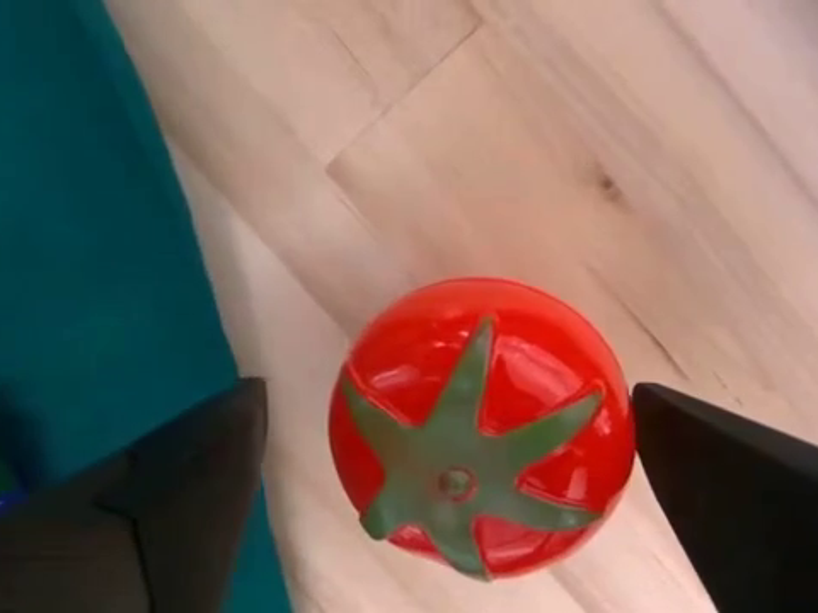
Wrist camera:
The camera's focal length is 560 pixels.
Does the red tomato at (483,440) measure less than 2.2 centimeters from side to side? Yes or no? Answer: No
i need the depth for the red tomato at (483,440)
I need it in centimeters. Number only. Answer: 8.7
